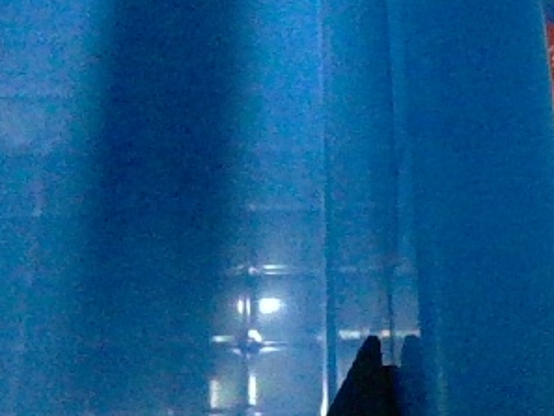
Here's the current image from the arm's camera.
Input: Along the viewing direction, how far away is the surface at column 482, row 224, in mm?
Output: 70 mm
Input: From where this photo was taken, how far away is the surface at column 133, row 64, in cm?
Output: 26.4 cm
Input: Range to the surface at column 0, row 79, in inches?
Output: 10.4 in
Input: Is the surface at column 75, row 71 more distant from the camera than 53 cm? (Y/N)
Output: N
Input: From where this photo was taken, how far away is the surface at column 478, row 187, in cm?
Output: 7.1 cm
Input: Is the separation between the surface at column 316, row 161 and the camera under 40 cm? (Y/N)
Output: Y
